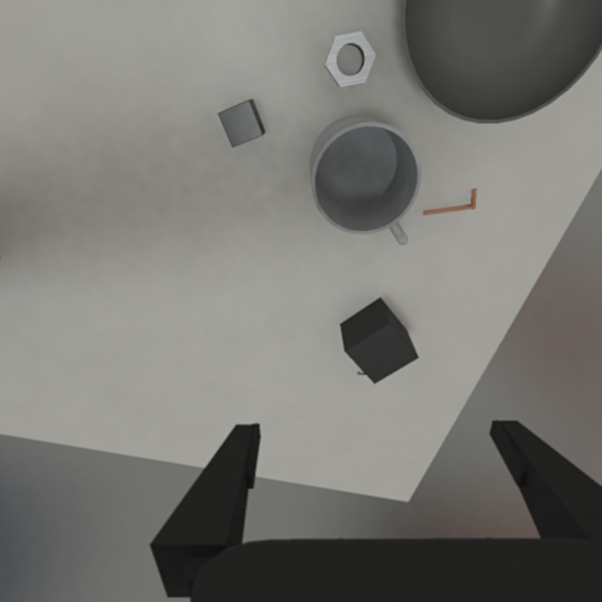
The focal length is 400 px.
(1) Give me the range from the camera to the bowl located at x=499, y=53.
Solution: 36.0 cm, roughly.
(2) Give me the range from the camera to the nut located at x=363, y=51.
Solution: 34.6 cm, roughly.
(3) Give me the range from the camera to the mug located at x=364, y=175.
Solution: 41.1 cm, roughly.
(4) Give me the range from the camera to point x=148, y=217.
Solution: 43.6 cm, roughly.
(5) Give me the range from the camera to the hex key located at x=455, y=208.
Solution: 42.6 cm, roughly.
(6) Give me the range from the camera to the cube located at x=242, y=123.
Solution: 36.3 cm, roughly.
